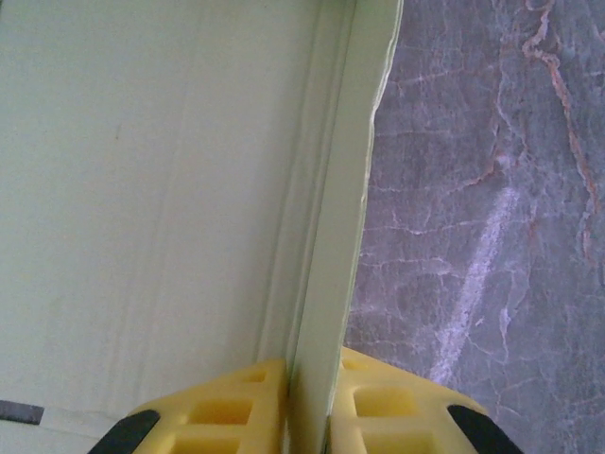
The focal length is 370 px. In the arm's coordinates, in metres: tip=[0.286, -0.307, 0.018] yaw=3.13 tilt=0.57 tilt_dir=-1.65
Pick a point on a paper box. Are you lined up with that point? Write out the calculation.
Paper box: at (325, 235)
Going straight down, the gripper lands at: (302, 365)
Gap right in the picture ≈ 0.007 m
Gap up in the picture ≈ 0.033 m
Picture right, in the arm's axes = (cos(yaw), sin(yaw)) = (cos(3.13), sin(3.13)) = (-1.000, 0.012)
Picture up, in the arm's axes = (-sin(yaw), cos(yaw)) = (-0.012, -1.000)
Move = gap right · picture right + gap up · picture up = 0.007 · (-1.000, 0.012) + 0.033 · (-0.012, -1.000) = (-0.007, -0.033) m
Target = tip + move = (0.286, -0.307) + (-0.007, -0.033) = (0.279, -0.340) m
Length of the move = √((-0.007)² + (-0.033)²) = 0.034 m
Lined up (within 0.02 m)? 0.034 ≥ 0.02, so no
